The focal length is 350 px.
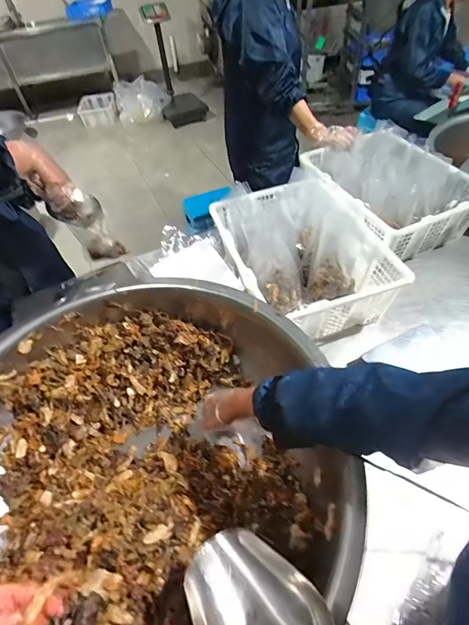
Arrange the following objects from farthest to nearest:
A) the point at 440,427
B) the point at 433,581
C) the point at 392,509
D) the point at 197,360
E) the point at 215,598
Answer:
the point at 197,360
the point at 392,509
the point at 433,581
the point at 215,598
the point at 440,427

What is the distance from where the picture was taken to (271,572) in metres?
0.416

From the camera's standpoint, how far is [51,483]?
0.691 meters

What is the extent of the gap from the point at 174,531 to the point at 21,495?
34.2 cm

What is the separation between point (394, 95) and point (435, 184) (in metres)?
1.732

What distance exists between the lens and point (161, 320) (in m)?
0.825

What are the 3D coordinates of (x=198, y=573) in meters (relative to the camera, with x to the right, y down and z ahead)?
(-0.042, 0.312, 0.416)

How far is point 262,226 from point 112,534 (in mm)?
745

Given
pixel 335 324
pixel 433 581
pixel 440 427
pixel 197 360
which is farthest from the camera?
pixel 335 324

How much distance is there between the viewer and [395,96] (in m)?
2.361

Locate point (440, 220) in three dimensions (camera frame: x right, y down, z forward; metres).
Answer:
(0.559, -0.250, 0.944)

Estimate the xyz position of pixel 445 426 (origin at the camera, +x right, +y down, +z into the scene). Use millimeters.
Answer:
(196, 106, 323)

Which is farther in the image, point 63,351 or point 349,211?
point 349,211

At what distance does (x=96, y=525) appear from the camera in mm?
559

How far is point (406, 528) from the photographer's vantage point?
62.9 cm

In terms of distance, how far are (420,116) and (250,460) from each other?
7.630ft

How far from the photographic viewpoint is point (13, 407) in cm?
74.2

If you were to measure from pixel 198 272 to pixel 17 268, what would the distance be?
51.1 cm

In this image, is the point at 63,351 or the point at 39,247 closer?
the point at 63,351

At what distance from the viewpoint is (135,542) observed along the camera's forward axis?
1.728 feet

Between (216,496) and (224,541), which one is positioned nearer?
(224,541)

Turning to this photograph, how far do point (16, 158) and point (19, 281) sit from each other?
40.6cm

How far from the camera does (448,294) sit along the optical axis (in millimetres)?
976
